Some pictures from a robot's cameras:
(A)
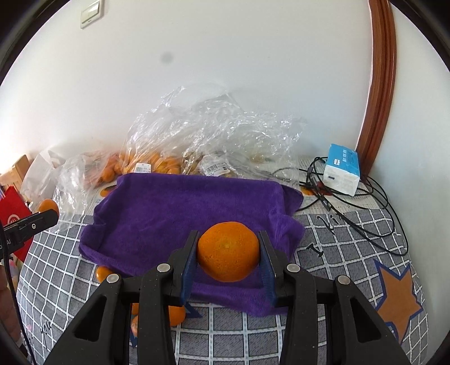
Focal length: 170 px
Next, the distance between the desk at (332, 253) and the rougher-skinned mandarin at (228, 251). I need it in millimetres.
229 millimeters
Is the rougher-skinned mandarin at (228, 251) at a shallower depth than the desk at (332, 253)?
yes
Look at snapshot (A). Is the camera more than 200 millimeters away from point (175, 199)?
yes
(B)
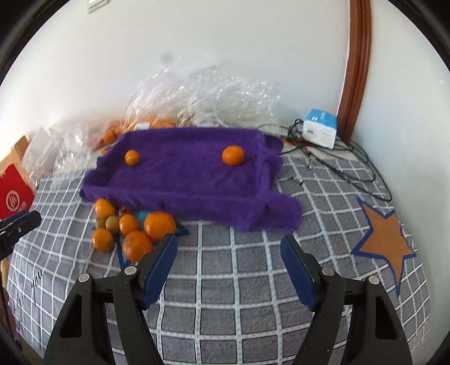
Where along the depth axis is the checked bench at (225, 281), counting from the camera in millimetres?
180 millimeters
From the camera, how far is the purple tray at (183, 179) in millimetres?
291 millimeters
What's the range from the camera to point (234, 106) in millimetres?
410 millimeters
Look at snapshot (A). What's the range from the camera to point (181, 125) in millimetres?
379 millimeters
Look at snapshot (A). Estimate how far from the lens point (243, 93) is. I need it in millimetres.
365 millimeters
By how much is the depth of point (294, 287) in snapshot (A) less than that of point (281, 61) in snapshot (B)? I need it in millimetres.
315 millimeters
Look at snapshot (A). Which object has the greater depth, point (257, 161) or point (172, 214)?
point (257, 161)
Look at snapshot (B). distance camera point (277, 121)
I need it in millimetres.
417 millimeters
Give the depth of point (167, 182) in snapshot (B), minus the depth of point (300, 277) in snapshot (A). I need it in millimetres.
221 millimeters
